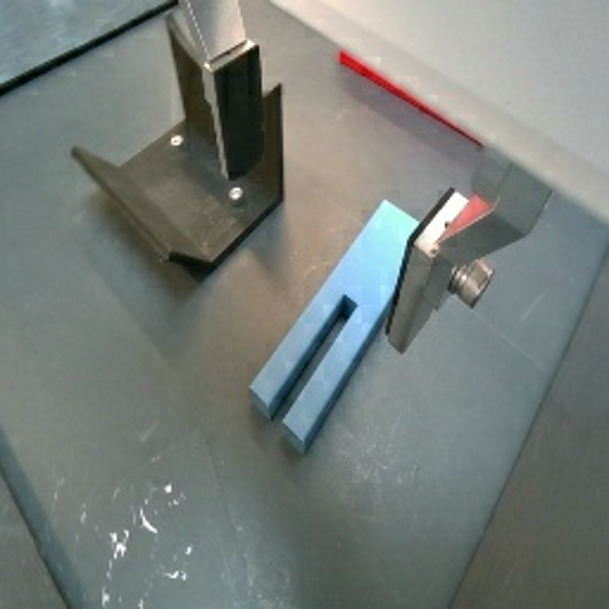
If I'm looking through this camera, how far away is the point at (503, 400)?
Around 22.3 cm.

If I'm looking through this camera, how far away is the point at (24, 44)?
Around 37.6 cm.

If I'm looking through this camera, how far away is the point at (270, 41)?
Around 41.9 cm.

If I'm looking through this camera, how far away is the point at (462, 412)?
Around 22.0 cm.

If I'm looking through this camera, how far away is the point at (262, 281)?
Around 26.5 cm.

If I'm looking through this camera, how far away is the point at (267, 58)?
Around 40.3 cm.

